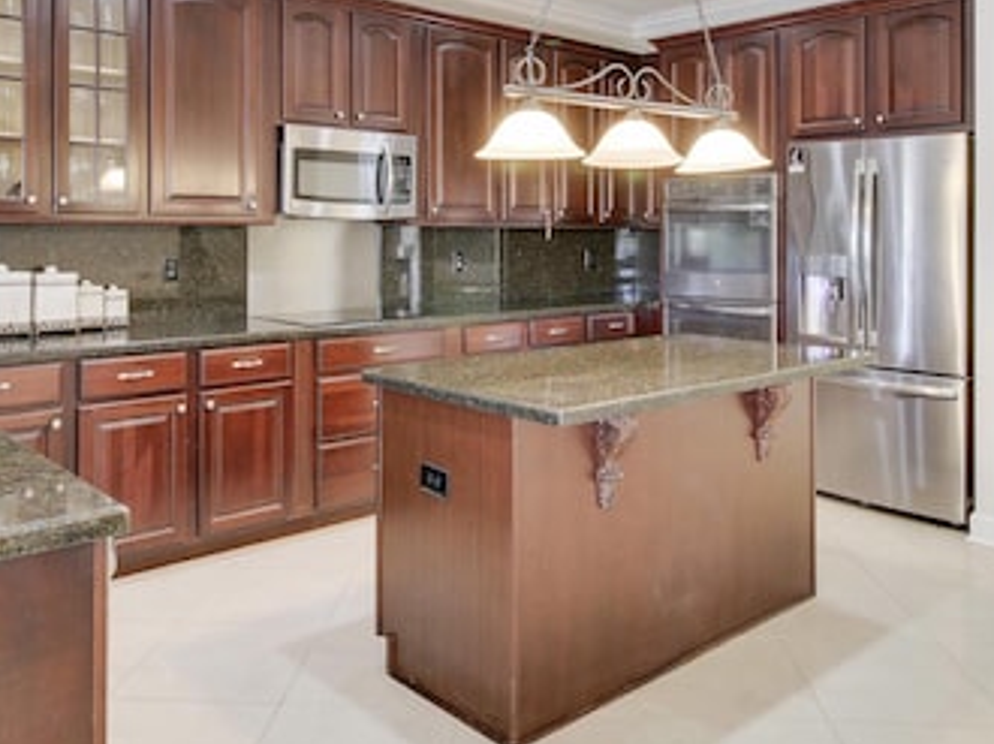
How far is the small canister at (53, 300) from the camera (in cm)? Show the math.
Endpoints: (53, 265), (53, 333)
Actual span ≈ 26.1 cm
Apparent span = 333 − 265 = 68 px
Focal length ≈ 940 px
Distance from the camera = focal length × actual span ÷ apparent span = 940 × 26.1 ÷ 68 = 360.8 cm
